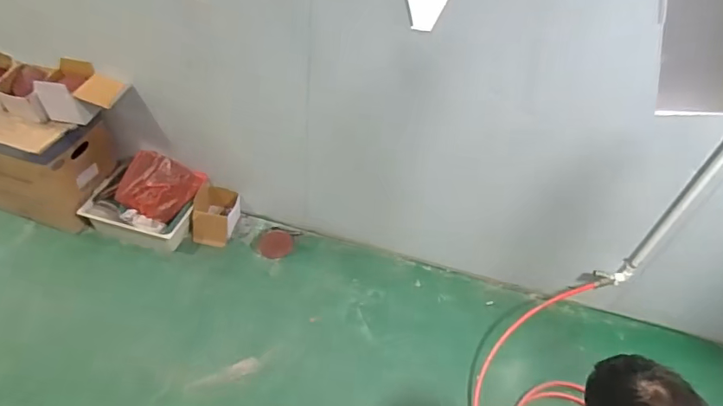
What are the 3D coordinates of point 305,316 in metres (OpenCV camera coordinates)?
(-0.183, 0.371, 1.605)

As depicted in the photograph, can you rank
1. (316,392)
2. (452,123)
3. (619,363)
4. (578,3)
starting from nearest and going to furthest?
(619,363), (578,3), (316,392), (452,123)

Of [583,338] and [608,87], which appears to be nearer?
[608,87]

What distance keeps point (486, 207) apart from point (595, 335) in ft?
1.857

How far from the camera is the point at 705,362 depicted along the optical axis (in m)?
1.626

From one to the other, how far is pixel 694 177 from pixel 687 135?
0.373ft

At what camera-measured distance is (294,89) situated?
167.6cm

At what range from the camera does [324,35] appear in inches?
60.32

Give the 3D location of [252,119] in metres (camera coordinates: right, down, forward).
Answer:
(-0.398, -0.305, 1.775)

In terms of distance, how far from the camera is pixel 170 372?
1.432 meters

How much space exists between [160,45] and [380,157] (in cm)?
82.9

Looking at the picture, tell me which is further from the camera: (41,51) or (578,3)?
(41,51)

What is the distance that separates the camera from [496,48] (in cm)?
148.0

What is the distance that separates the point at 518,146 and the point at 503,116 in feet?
0.361

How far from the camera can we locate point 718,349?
161.6cm

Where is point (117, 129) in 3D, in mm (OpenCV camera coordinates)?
(-871, -262, 1738)

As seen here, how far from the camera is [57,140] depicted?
155.8cm

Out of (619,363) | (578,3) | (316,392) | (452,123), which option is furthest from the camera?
(452,123)

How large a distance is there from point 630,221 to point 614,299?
0.996 feet

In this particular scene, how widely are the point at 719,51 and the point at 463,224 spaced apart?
125.3 cm

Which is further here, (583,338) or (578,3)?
(583,338)

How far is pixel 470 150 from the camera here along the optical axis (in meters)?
1.662

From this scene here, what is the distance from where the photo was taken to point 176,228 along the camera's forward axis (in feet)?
5.615
